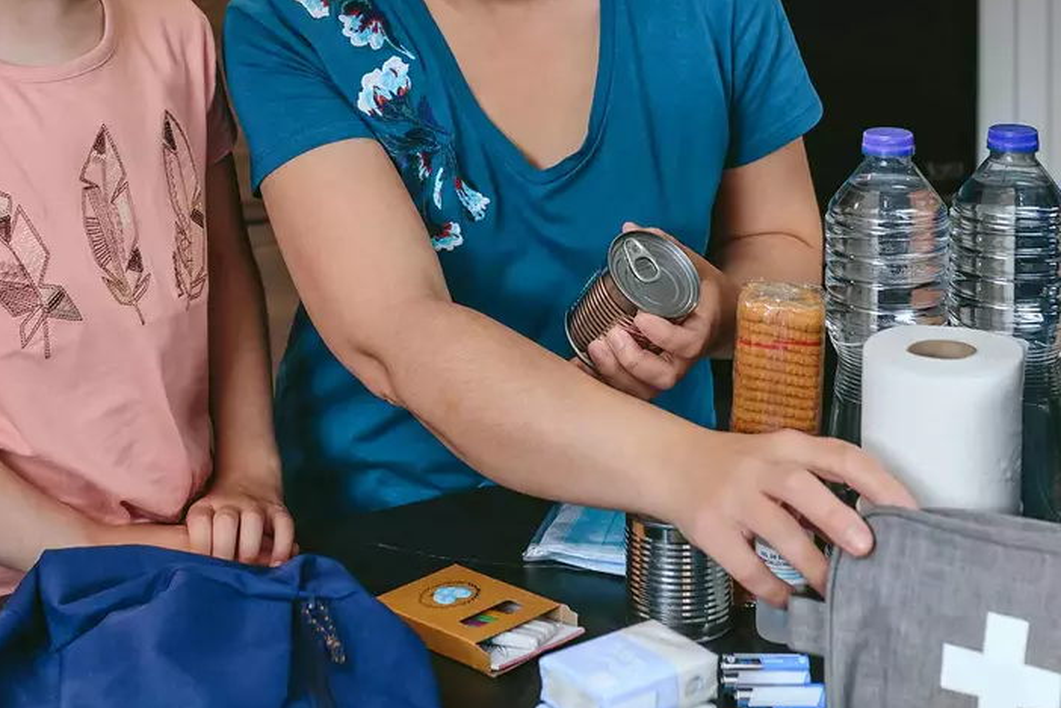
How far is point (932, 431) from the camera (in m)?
0.888
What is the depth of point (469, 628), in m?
1.019
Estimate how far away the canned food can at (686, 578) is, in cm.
100.1
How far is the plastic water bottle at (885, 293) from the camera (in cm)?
123.5
